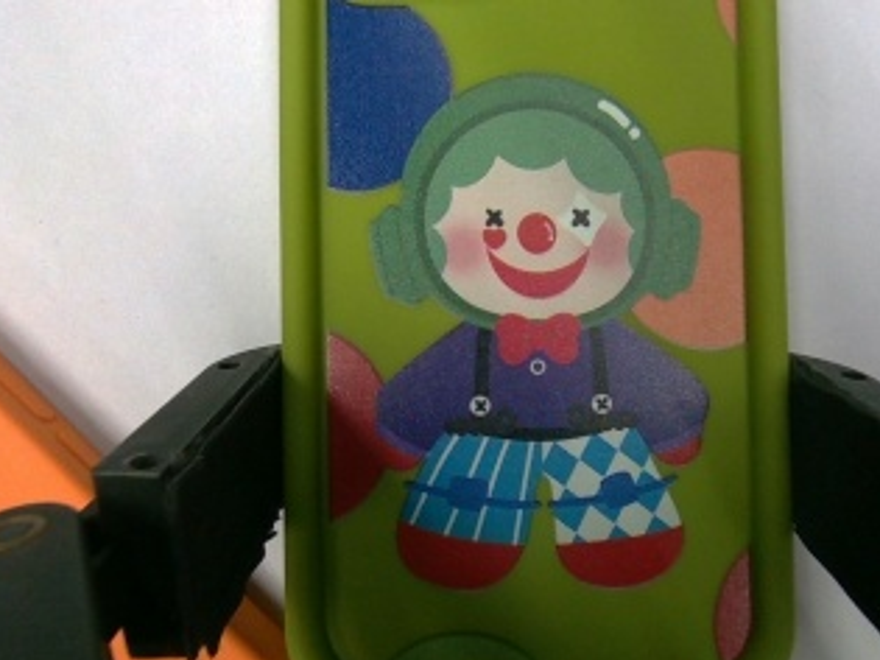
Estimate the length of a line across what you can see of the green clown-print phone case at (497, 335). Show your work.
True size ~ 6.5 cm
Edges: (286, 335), (783, 335)
Apparent size = 783 - 286 = 497 px
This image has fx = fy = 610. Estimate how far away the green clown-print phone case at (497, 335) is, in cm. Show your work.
Depth = focal length * true size / apparent size = 610 * 6.5 / 497 = 8.0 cm
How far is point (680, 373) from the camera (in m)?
0.079
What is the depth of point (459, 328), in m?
0.080
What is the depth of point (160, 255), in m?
0.102
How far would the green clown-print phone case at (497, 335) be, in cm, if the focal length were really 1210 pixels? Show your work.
Depth = focal length * true size / apparent size = 1210 * 6.5 / 497 = 15.8 cm
